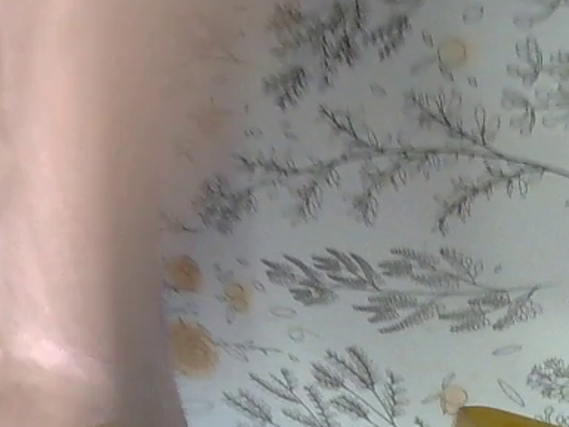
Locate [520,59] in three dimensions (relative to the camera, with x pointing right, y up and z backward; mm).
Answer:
(77, 50, -185)

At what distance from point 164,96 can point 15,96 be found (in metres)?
0.076

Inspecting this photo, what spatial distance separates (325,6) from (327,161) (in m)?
0.055

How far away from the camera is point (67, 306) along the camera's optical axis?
0.286 m

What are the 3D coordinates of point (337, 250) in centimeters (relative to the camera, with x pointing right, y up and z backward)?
(2.1, -1.5, -22.8)

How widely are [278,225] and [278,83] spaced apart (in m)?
0.056

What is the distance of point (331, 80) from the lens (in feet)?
0.684

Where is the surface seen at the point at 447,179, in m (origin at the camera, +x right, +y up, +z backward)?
(0.058, 0.012, -0.204)

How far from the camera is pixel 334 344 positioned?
9.49 inches

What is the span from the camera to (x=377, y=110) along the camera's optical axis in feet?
0.676

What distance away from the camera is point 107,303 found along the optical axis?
0.906 ft

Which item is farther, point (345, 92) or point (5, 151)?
point (5, 151)

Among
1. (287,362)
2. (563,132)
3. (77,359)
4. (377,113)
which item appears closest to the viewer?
(563,132)

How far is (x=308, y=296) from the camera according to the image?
0.239 metres

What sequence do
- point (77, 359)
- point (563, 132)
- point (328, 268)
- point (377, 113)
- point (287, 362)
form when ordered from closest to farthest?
point (563, 132)
point (377, 113)
point (328, 268)
point (287, 362)
point (77, 359)

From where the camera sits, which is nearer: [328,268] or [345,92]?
[345,92]

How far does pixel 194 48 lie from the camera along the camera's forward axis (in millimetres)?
224

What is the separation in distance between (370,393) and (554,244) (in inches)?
3.86

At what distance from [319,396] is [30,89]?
0.185 m

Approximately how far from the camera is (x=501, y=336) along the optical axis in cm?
21.4

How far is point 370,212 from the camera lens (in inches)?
8.58

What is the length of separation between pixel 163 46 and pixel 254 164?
0.192 ft

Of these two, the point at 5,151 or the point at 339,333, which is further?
the point at 5,151
